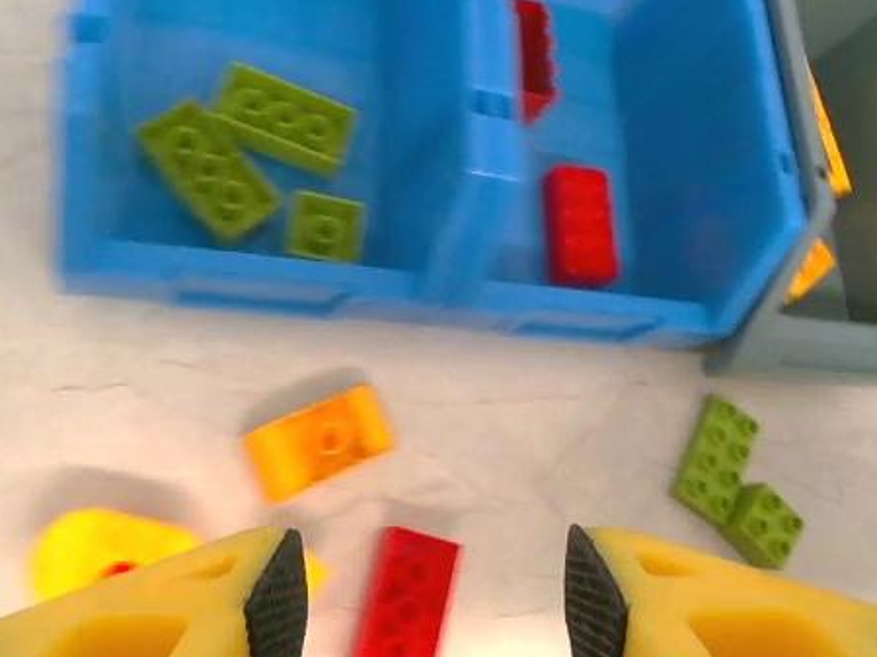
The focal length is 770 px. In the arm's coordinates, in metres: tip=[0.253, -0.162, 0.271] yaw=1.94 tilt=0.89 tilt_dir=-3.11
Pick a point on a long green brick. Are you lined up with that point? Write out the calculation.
Long green brick: at (277, 119)
Spot straight below the gripper: (196, 574)
Offset right in the image: about 0.015 m
Offset up in the image: about 0.201 m
Image right, in the arm's axes = (cos(yaw), sin(yaw)) = (cos(1.94), sin(1.94)) = (-0.361, 0.933)
Image up, in the arm's axes = (-sin(yaw), cos(yaw)) = (-0.933, -0.361)
Move = offset right * image right + offset up * image up = 0.015 * (-0.361, 0.933) + 0.201 * (-0.933, -0.361) = (-0.193, -0.059) m
Goal = tip + move = (0.253, -0.162) + (-0.193, -0.059) = (0.060, -0.221) m
Length of the move = sqrt((-0.193)^2 + (-0.059)^2) = 0.202 m
Lined up (within 0.02 m)? 0.202 >= 0.02, so no
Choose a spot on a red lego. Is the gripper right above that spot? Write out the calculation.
Red lego: at (412, 579)
Spot straight below the gripper: (196, 574)
Offset right in the image: about 0.086 m
Offset up in the image: about -0.003 m
Image right, in the arm's axes = (cos(yaw), sin(yaw)) = (cos(1.94), sin(1.94)) = (-0.361, 0.933)
Image up, in the arm's axes = (-sin(yaw), cos(yaw)) = (-0.933, -0.361)
Move = offset right * image right + offset up * image up = 0.086 * (-0.361, 0.933) + (-0.003) * (-0.933, -0.361) = (-0.028, 0.081) m
Goal = tip + move = (0.253, -0.162) + (-0.028, 0.081) = (0.225, -0.081) m
Length of the move = sqrt((-0.028)^2 + 0.081^2) = 0.086 m
Lined up (within 0.02 m)? 0.086 >= 0.02, so no
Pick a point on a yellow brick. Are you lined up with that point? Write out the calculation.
Yellow brick: at (330, 437)
Spot straight below the gripper: (196, 574)
Offset right in the image: about 0.048 m
Offset up in the image: about 0.054 m
Image right, in the arm's axes = (cos(yaw), sin(yaw)) = (cos(1.94), sin(1.94)) = (-0.361, 0.933)
Image up, in the arm's axes = (-sin(yaw), cos(yaw)) = (-0.933, -0.361)
Move = offset right * image right + offset up * image up = 0.048 * (-0.361, 0.933) + 0.054 * (-0.933, -0.361) = (-0.068, 0.025) m
Goal = tip + move = (0.253, -0.162) + (-0.068, 0.025) = (0.185, -0.137) m
Length of the move = sqrt((-0.068)^2 + 0.025^2) = 0.072 m
Lined up (within 0.02 m)? 0.072 >= 0.02, so no
